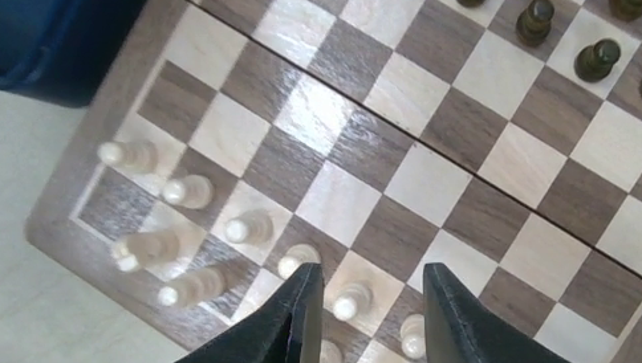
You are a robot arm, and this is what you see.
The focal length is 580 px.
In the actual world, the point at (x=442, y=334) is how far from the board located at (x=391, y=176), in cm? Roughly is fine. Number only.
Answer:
17
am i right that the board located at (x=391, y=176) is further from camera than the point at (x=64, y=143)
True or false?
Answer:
False
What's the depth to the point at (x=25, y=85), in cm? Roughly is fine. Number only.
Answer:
27
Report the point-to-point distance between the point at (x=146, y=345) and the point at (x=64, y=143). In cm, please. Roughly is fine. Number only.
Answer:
12
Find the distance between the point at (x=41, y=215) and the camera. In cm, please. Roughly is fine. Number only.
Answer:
30
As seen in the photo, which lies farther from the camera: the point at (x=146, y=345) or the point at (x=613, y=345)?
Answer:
point at (x=146, y=345)
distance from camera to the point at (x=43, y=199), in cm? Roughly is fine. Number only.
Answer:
30
